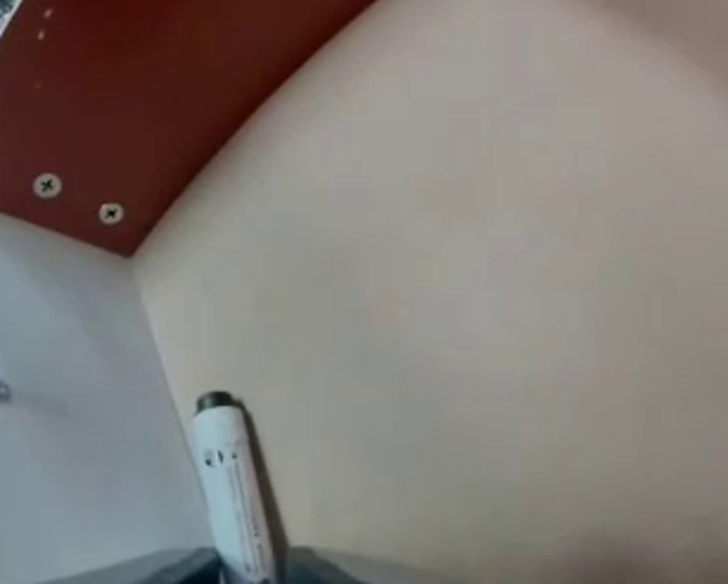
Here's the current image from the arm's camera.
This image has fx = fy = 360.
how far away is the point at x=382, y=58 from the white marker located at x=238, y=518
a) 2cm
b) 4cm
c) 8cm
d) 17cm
d
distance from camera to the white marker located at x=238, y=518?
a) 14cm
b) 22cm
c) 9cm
c
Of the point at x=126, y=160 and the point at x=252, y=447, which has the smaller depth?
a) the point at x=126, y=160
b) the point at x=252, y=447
b
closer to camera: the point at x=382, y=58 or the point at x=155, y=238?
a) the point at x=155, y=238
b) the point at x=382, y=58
b
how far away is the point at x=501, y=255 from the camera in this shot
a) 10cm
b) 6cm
a
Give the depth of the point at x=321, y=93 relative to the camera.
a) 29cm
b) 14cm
b
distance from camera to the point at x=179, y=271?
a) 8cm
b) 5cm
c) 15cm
c
